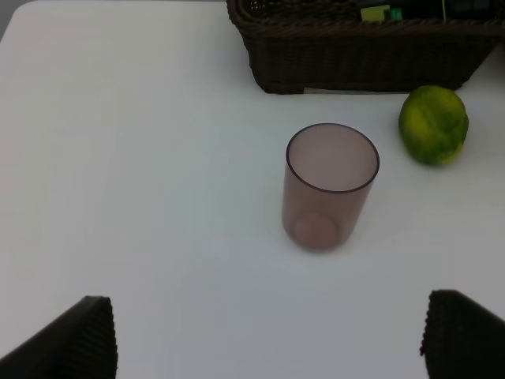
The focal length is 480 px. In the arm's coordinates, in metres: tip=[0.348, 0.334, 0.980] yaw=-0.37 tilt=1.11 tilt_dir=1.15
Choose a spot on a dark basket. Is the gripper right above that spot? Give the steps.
Dark basket: pixel (355, 59)
Where the gripper would land: below the image
Offset right in the image: about 0.116 m
Offset up in the image: about 0.353 m
Image right, in the arm's axes = (cos(yaw), sin(yaw)) = (cos(-0.37), sin(-0.37)) = (0.932, -0.362)
Image up, in the arm's axes = (-sin(yaw), cos(yaw)) = (0.362, 0.932)
Move = offset right * image right + offset up * image up = 0.116 * (0.932, -0.362) + 0.353 * (0.362, 0.932) = (0.236, 0.287) m
New position = tip + move = (0.348, 0.334) + (0.236, 0.287) = (0.584, 0.621) m
Length of the move = sqrt(0.236^2 + 0.287^2) = 0.372 m
Lined up (within 0.02 m)? 0.372 >= 0.02, so no
